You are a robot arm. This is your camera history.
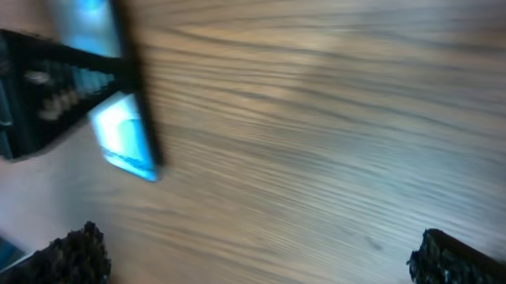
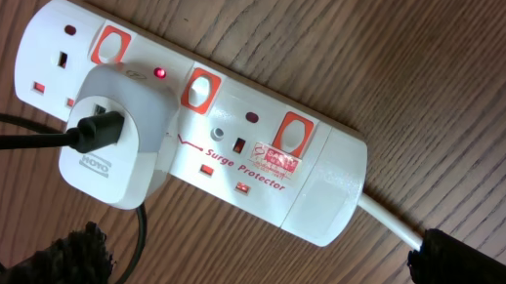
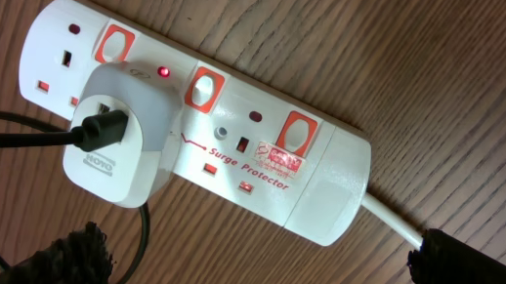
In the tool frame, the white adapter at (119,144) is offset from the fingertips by 68 mm left, 4 mm up and 56 mm forward.
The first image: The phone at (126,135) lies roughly 194 mm from the fingertips.
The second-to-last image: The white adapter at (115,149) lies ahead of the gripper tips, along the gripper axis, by 55 mm.
